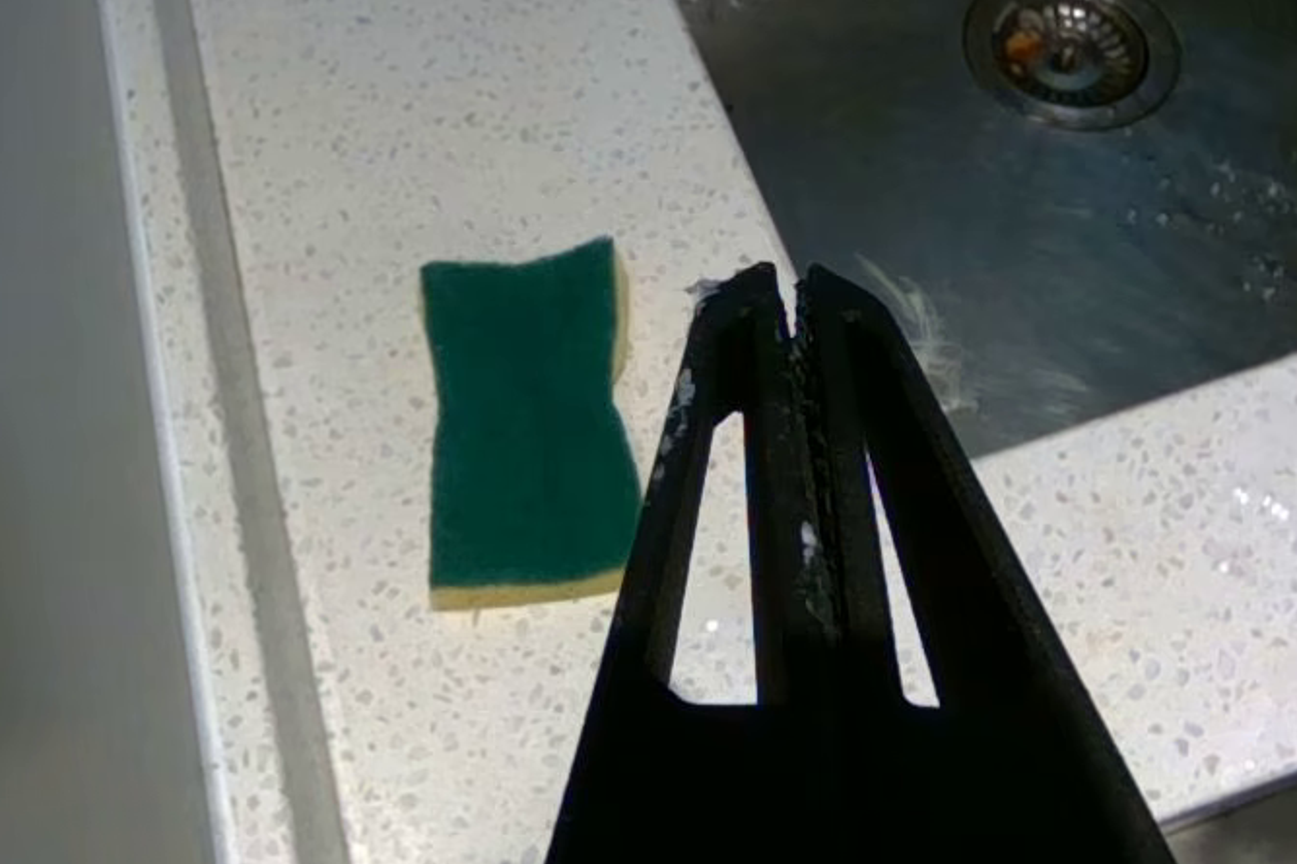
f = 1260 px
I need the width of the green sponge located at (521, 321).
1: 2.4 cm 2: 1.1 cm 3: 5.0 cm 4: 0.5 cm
3: 5.0 cm
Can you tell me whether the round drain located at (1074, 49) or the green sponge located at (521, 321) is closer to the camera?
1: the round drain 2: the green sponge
2: the green sponge
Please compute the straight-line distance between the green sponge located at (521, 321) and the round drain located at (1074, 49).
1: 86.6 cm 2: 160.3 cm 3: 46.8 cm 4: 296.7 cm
3: 46.8 cm
